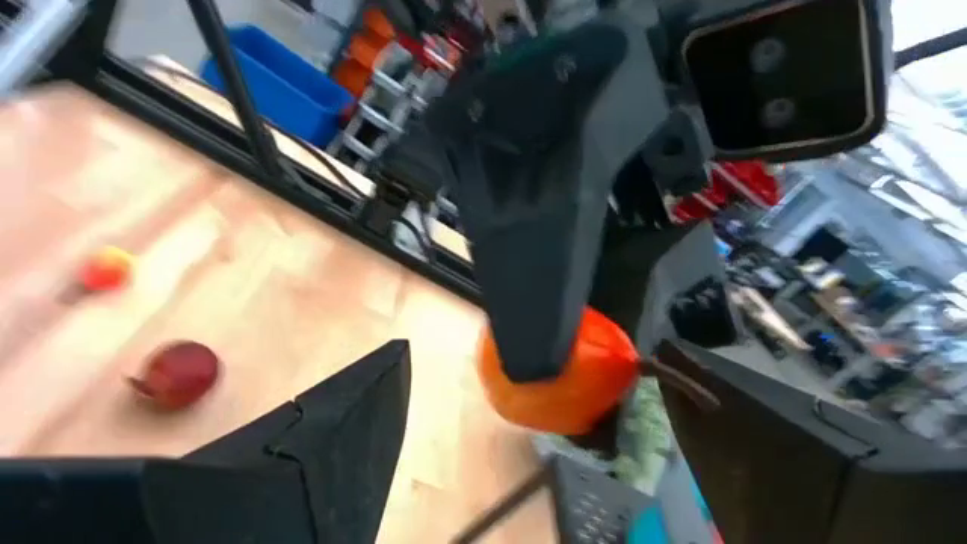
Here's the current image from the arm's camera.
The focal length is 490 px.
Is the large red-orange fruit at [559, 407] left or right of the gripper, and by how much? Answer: right 0.5cm
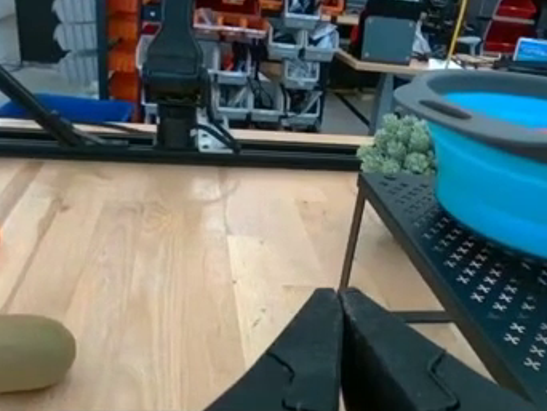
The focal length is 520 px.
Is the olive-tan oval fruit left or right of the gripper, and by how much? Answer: left 18.3cm
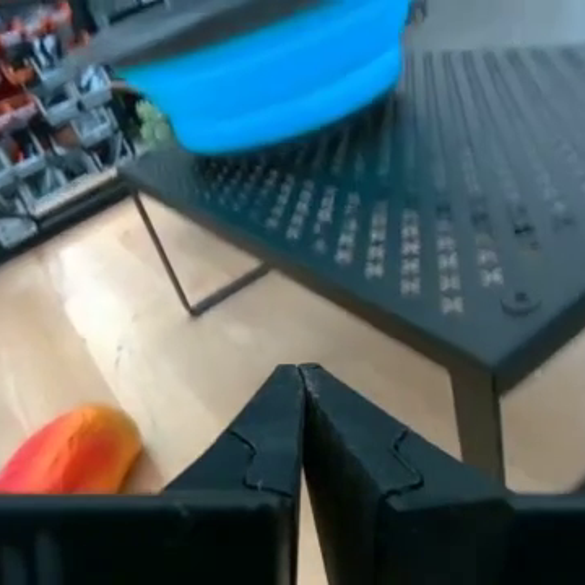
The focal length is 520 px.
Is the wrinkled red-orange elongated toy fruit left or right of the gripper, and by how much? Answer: left 10.1cm
